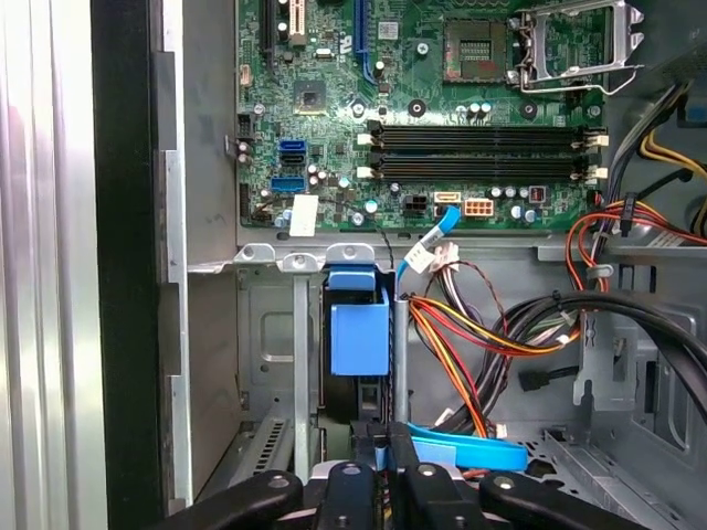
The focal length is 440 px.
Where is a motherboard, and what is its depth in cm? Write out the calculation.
Location: (383, 107)
Endpoints: (238, 115), (601, 115)
Apparent size = 601 - 238 = 363 px
True size: about 24.1 cm
Distance = focal length * true size / apparent size = 440 * 24.1 / 363 = 29.2 cm
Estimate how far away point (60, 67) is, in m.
0.306
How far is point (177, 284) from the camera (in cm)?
14.9
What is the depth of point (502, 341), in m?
0.240
